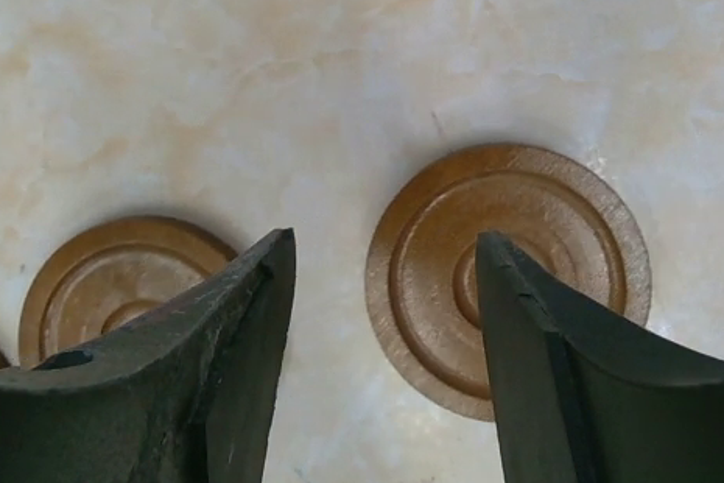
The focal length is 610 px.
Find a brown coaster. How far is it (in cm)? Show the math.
Location: (125, 265)
Edge pixels: (21, 319), (201, 229)
Size in pixels = sqrt((201 - 21)**2 + (319 - 229)**2) = 201 px
Physical size ~ 8.7 cm
Distance = focal length * physical size / size in pixels = 610 * 8.7 / 201 = 26.4 cm
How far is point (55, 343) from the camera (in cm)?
25.4
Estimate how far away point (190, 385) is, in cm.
7.2
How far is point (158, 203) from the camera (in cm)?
25.7
